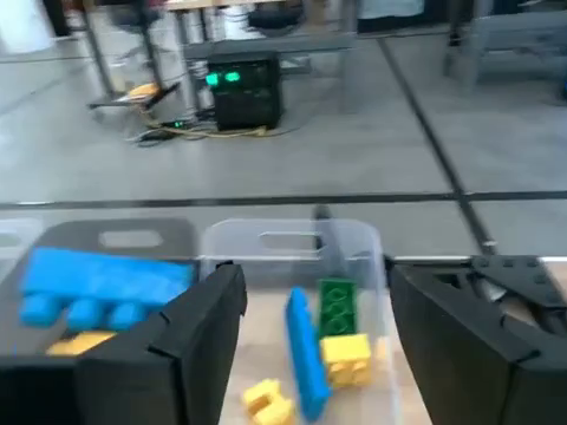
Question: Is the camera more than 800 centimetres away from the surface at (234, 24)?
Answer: No.

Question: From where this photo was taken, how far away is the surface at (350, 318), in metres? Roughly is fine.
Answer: About 0.30 metres.

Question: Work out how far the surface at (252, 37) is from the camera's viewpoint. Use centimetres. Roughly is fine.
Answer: About 302 centimetres.

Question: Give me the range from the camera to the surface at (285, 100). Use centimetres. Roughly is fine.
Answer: About 326 centimetres.

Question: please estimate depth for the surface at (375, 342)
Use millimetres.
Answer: About 307 millimetres.

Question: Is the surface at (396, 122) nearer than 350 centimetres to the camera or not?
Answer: Yes.

